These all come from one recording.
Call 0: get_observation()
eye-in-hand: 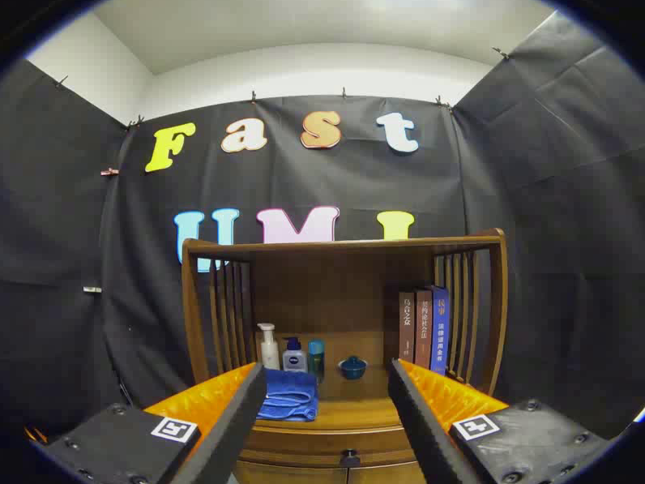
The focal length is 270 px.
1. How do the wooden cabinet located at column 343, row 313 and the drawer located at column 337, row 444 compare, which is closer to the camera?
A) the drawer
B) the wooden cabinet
A
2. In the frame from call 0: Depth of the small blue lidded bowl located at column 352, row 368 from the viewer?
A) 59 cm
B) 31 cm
A
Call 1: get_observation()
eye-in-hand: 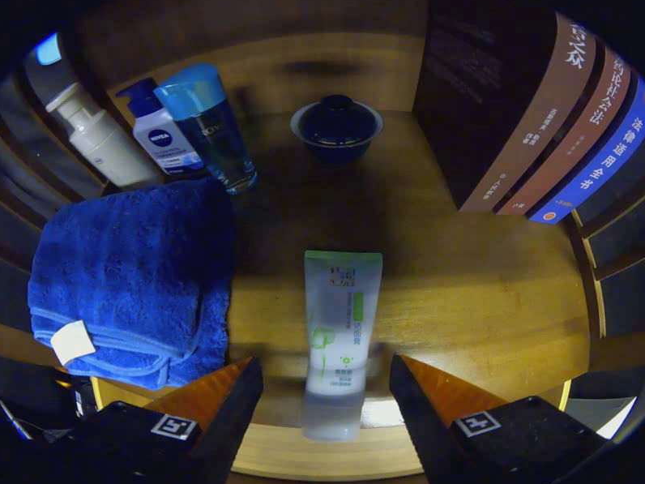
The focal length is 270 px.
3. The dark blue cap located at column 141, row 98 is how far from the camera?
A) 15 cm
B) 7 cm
A
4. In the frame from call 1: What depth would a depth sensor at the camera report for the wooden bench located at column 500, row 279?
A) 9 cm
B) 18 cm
B
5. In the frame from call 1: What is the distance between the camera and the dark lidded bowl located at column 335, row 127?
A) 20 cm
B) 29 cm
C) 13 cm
A
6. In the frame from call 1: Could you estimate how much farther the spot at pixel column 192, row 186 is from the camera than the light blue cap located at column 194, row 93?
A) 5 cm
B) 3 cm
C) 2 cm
A
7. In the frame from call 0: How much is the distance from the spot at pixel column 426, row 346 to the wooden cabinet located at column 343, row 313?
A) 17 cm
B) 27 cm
B
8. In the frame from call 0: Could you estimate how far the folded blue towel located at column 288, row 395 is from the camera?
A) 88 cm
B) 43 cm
B
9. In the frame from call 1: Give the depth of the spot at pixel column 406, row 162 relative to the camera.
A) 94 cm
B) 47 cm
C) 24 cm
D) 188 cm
C
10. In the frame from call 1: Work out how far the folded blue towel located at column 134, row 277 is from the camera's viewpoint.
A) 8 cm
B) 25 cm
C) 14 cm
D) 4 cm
C
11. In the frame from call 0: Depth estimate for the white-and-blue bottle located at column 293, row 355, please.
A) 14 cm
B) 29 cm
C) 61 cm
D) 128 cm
C
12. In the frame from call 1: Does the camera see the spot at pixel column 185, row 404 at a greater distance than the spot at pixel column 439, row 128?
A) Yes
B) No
B
